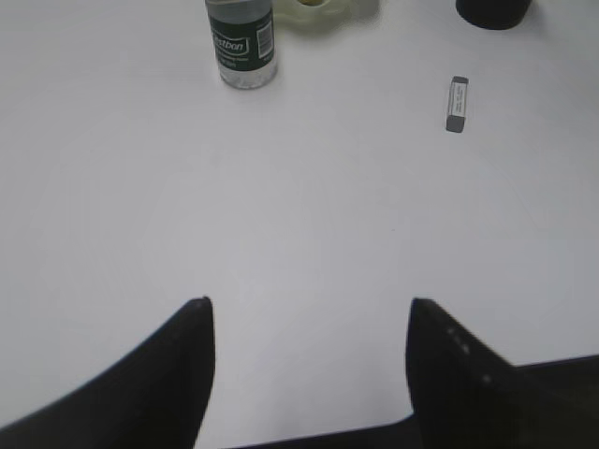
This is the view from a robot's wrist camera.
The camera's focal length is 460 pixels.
Robot self-check: advance 48 cm in gripper direction; still short of the bottle seen at (x=240, y=22)? Return a boolean.
Answer:
False
Would the gripper have to move left or right to meet the bottle seen at (x=240, y=22)?
Answer:
Left
Wrist camera view: which way, up or down, to aim the gripper at the bottle seen at (x=240, y=22)?
Answer:
Up
